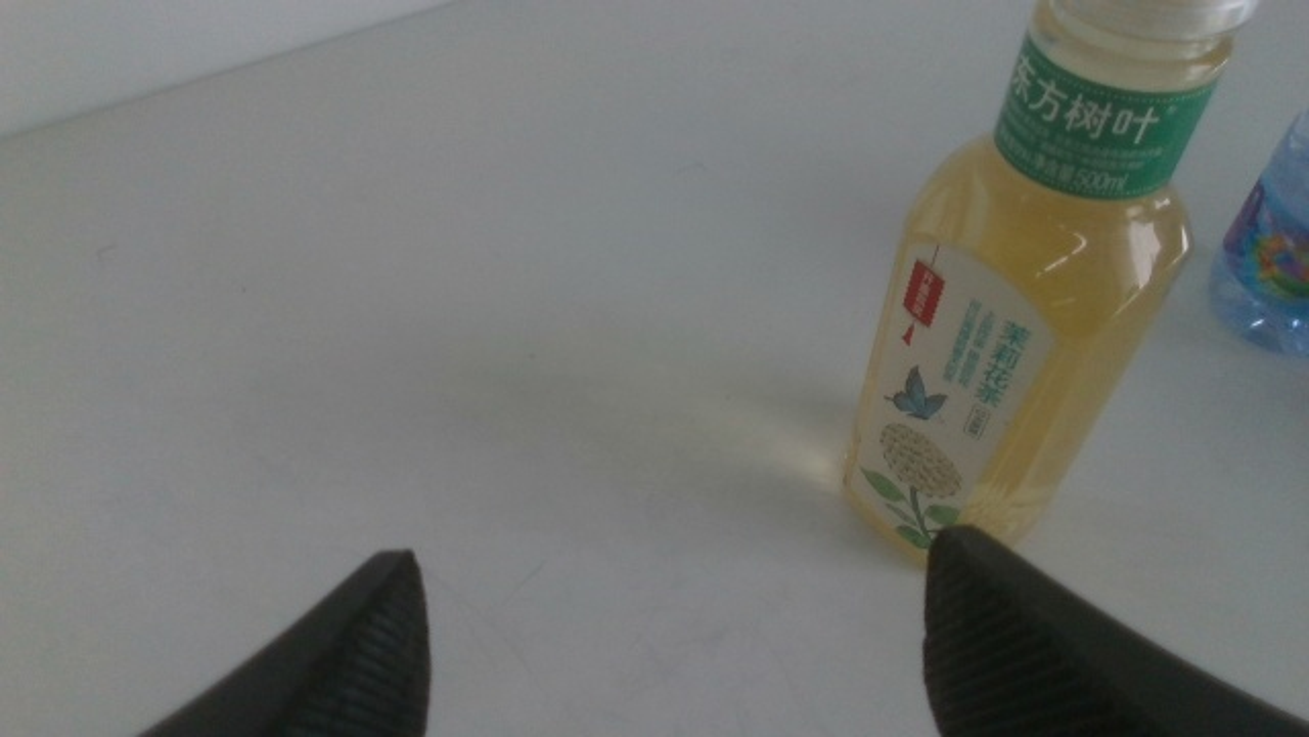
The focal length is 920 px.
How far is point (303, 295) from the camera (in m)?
0.391
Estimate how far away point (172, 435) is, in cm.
34.3
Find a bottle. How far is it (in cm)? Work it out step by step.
Position in the image: (1048, 236)
Edge pixels: (924, 188), (1152, 317)
Apparent span = √((1152 - 924)² + (317 - 188)²) = 262 px
Actual span ≈ 6.1 cm
Distance = focal length · actual span / apparent span = 920 · 6.1 / 262 = 21.4 cm
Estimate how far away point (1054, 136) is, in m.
0.191
